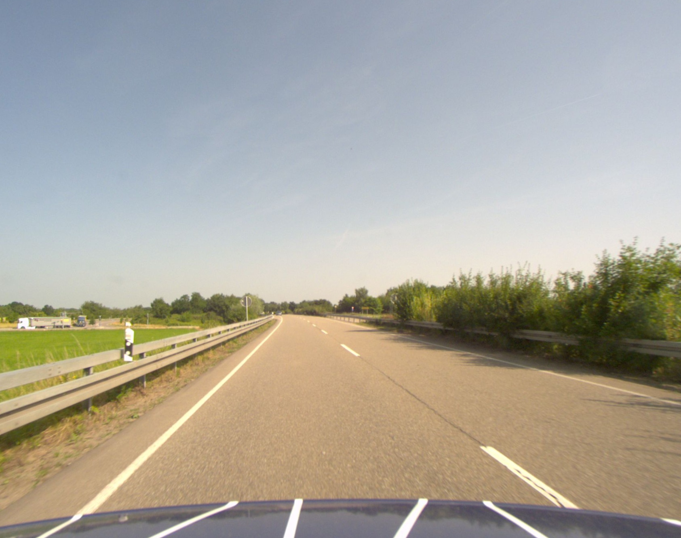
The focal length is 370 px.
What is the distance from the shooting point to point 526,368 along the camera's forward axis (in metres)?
9.82

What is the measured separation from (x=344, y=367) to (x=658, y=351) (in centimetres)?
669

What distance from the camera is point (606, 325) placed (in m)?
9.29

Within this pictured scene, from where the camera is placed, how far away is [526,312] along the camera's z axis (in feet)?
40.0

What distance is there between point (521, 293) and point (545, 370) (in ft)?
12.9

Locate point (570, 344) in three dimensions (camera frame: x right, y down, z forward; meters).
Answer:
(6.07, 2.09, 10.46)

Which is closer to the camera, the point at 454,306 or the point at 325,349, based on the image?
the point at 325,349

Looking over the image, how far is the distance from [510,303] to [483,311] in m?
1.45

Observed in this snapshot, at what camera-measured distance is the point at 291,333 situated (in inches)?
996

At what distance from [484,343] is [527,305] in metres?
3.21

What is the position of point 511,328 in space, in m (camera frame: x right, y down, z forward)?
(5.48, 2.00, 12.59)

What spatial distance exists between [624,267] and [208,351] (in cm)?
1113

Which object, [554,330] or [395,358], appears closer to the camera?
[554,330]

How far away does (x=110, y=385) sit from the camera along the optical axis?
5015 millimetres

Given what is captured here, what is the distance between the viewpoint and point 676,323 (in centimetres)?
819

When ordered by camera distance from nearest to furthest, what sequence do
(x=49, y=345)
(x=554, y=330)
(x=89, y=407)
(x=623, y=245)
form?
(x=89, y=407)
(x=623, y=245)
(x=554, y=330)
(x=49, y=345)

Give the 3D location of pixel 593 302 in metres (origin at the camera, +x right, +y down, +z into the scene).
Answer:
(6.10, 0.89, 9.74)

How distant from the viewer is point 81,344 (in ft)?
206

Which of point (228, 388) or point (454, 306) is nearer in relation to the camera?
point (228, 388)

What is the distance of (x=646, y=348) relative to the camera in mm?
8257

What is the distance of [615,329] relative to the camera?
895cm

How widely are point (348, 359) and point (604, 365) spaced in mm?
6471

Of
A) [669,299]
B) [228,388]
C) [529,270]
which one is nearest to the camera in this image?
[228,388]
